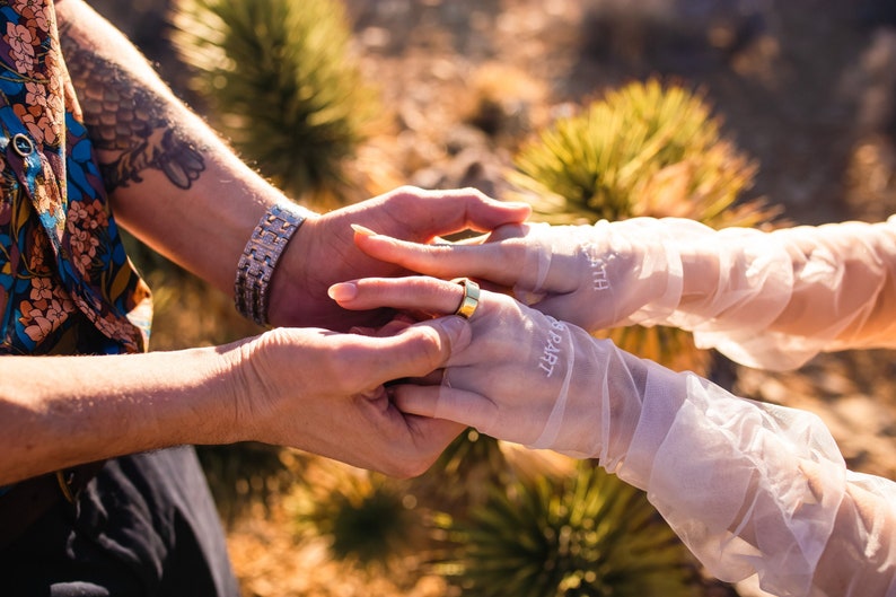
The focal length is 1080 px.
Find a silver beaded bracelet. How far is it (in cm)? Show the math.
Position in the image: (263, 260)
Opposite edges: (244, 316), (283, 204)
Apparent span = sqrt((283 - 244)**2 + (316 - 204)**2) = 119 px
Physical span ~ 6.3 cm
Depth = focal length * physical span / apparent span = 1080 * 6.3 / 119 = 57.2 cm
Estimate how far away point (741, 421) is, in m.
0.51
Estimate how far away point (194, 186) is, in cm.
57.0
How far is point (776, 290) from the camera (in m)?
0.57
